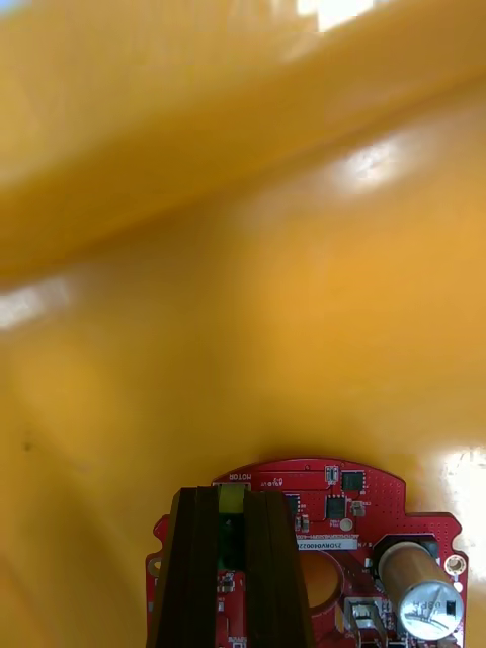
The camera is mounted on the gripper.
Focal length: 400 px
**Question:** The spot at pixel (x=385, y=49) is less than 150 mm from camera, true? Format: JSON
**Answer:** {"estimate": true}

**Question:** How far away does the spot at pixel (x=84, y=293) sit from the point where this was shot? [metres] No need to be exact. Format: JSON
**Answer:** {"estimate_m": 0.12}

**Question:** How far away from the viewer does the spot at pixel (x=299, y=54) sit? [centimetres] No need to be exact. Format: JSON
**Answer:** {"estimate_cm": 10}

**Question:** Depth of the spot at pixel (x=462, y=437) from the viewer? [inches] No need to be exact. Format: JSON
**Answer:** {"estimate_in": 5}

